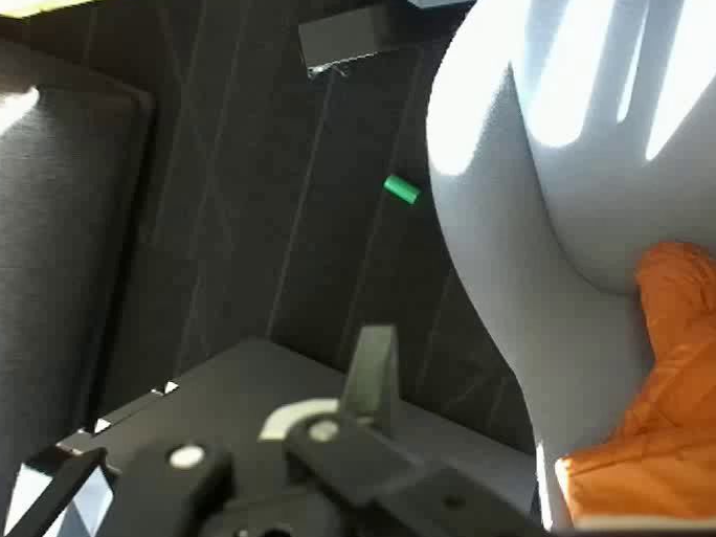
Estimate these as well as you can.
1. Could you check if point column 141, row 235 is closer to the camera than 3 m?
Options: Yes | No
Yes
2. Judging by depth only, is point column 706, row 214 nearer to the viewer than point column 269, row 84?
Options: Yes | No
Yes
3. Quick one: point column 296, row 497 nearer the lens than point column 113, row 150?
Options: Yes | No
Yes
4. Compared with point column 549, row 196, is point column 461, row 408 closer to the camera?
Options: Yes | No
No
